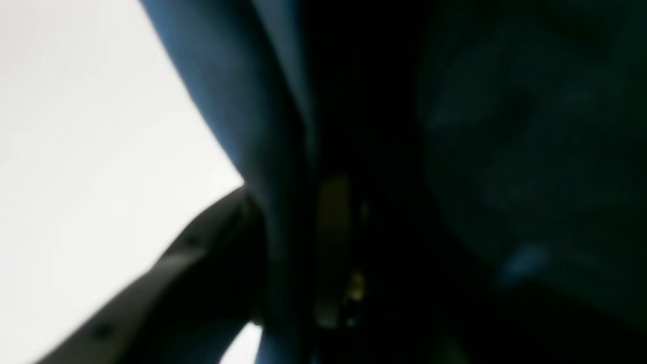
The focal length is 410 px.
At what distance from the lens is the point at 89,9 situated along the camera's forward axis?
0.133 m

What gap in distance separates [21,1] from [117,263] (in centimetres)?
11.2

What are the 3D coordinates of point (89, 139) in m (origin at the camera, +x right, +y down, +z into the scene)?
(-0.094, -0.017, 0.157)

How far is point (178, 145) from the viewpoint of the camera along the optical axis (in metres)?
0.137

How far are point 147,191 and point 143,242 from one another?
0.087 feet

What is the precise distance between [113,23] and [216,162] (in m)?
0.056

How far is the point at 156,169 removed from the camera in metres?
0.147

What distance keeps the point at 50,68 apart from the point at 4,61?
0.033 m

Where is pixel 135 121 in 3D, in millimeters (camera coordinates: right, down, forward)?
(-67, -21, 142)

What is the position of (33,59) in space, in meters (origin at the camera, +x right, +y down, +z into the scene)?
(-0.115, -0.048, 0.155)

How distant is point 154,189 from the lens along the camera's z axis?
0.495 ft

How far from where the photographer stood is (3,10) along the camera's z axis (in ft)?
0.502

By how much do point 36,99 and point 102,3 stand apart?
6.4cm

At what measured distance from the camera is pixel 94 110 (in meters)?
0.150

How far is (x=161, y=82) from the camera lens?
13.1 centimetres

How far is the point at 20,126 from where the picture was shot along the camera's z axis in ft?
0.581

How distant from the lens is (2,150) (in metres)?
0.193
